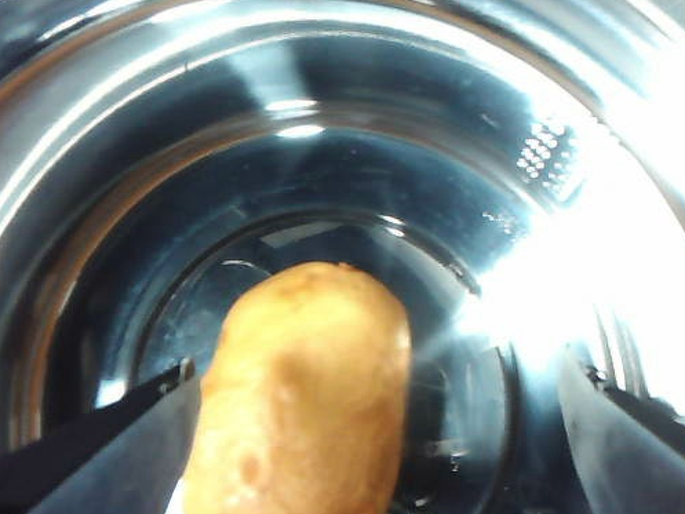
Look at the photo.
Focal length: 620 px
Along the camera's viewing axis, the orange-brown potato at pixel (x=297, y=426) is 14.4cm out.
Seen from the camera, the shiny inner bowl at pixel (x=346, y=94) lies at a depth of 19.1cm.
In camera coordinates, the surface at (x=623, y=53) has a depth of 13.3cm.
From where the picture was taken, the surface at (x=138, y=183) is about 20.6cm away.
The image puts the surface at (x=206, y=460) at a depth of 15.0cm.
The camera is separated from the surface at (x=301, y=54) by 17.9cm.
